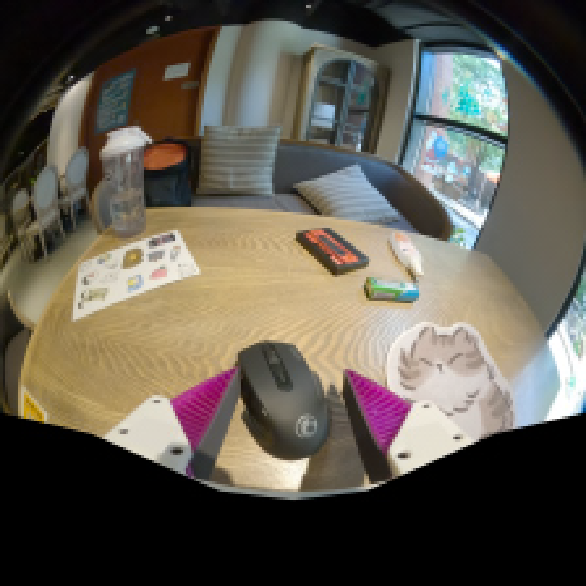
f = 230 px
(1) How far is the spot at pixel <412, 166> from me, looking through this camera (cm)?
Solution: 166.5 centimetres
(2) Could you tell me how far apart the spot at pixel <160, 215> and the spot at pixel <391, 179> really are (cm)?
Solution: 139.5 centimetres
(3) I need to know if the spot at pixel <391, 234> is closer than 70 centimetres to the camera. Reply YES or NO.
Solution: YES
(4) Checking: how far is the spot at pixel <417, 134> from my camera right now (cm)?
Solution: 142.9 centimetres
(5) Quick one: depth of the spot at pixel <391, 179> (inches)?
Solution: 50.6 inches
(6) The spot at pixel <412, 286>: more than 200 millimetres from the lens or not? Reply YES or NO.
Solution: YES
